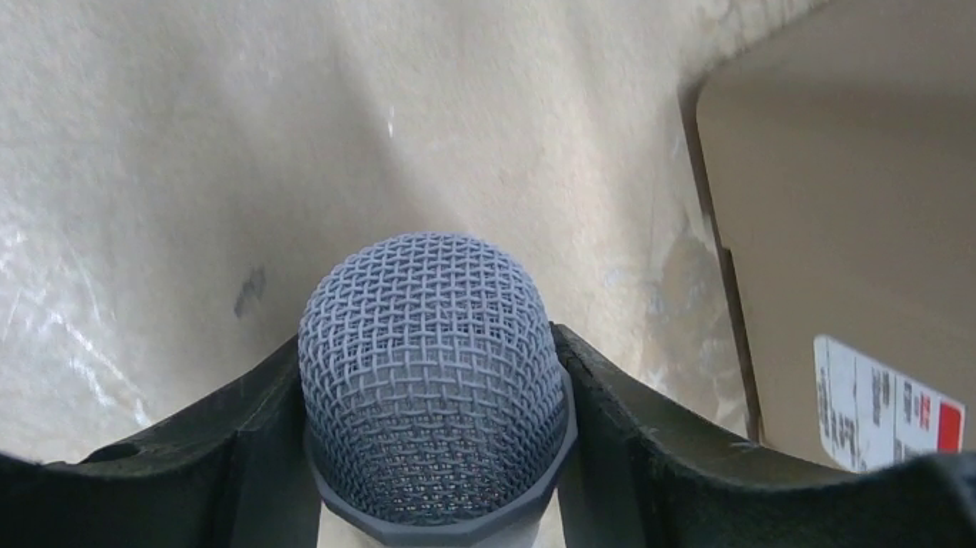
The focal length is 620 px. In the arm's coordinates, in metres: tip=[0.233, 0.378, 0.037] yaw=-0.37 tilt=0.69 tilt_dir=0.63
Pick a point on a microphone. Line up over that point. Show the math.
Microphone: pixel (440, 435)
Spot straight below the gripper: (437, 372)
Offset right in the image ≈ -0.018 m
Offset up in the image ≈ 0.009 m (as if seen from straight overhead; perspective puts the point's pixel below the landing spot)
Image right, in the arm's axes = (cos(yaw), sin(yaw)) = (cos(-0.37), sin(-0.37)) = (0.932, -0.362)
Image up, in the arm's axes = (-sin(yaw), cos(yaw)) = (0.362, 0.932)
Move = offset right × image right + offset up × image up = -0.018 × (0.932, -0.362) + 0.009 × (0.362, 0.932) = (-0.014, 0.015) m
New position = tip + move = (0.233, 0.378) + (-0.014, 0.015) = (0.219, 0.393) m
Length of the move = √((-0.014)² + 0.015²) = 0.021 m
Lined up already (within 0.02 m)? 0.021 ≥ 0.02, so no
